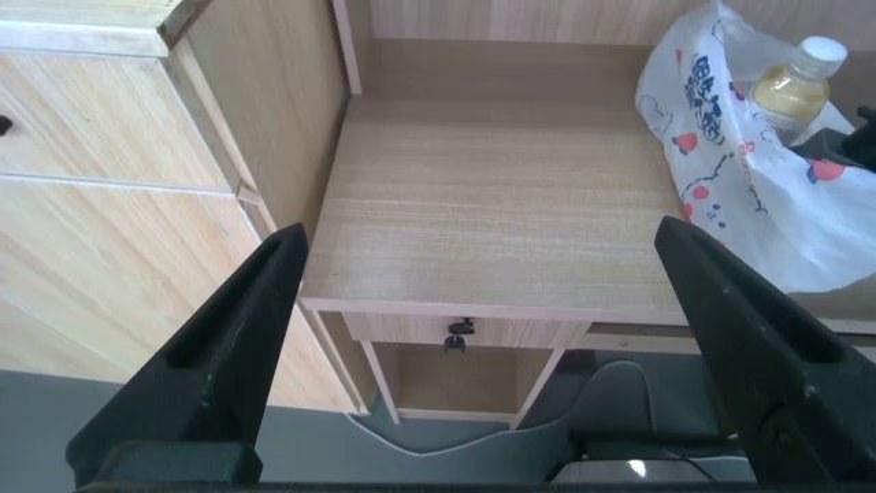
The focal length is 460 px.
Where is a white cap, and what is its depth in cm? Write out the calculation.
Pixel: (819, 55)
Edges: (801, 43), (837, 69)
Size in pixels = sqrt((837 - 801)**2 + (69 - 43)**2) = 44 px
Physical size ~ 3.6 cm
Distance from the camera = focal length * physical size / size in pixels = 460 * 3.6 / 44 = 37.6 cm
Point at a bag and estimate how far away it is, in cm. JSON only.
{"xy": [780, 204], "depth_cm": 38.2}
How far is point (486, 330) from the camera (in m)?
0.504
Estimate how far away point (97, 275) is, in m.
0.541
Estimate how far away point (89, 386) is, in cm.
114.1
